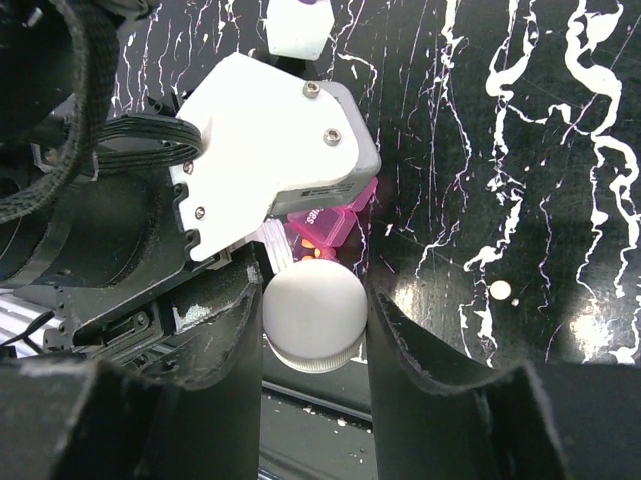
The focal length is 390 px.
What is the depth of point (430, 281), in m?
0.241
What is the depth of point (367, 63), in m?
0.268
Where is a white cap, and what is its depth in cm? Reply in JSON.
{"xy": [314, 304], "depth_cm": 13.7}
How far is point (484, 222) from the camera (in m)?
0.225
